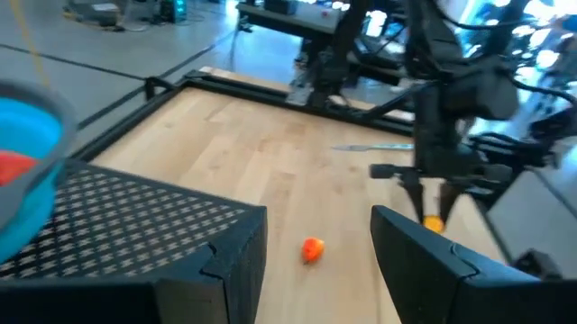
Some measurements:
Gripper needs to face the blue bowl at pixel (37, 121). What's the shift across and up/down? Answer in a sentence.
Move 0.222 m to the left and 0.008 m up.

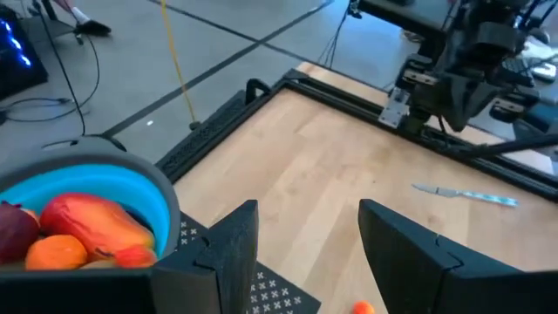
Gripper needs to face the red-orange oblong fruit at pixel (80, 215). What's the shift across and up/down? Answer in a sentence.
Move 0.202 m to the left and 0.085 m down.

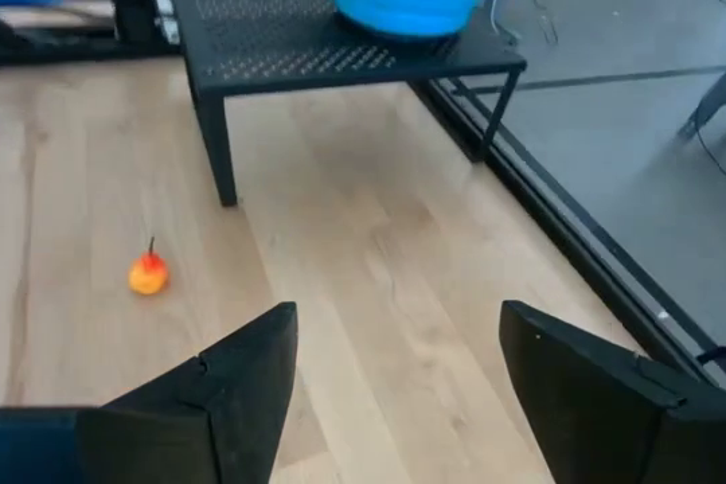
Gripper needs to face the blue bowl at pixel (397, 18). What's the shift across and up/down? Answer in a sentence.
Move 0.027 m to the right and 0.110 m up.

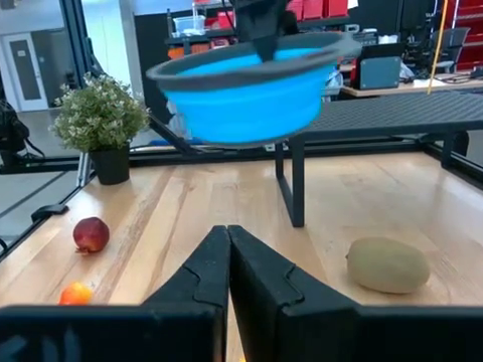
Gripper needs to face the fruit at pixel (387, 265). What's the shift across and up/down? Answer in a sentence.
Move 0.175 m to the right and 0.128 m down.

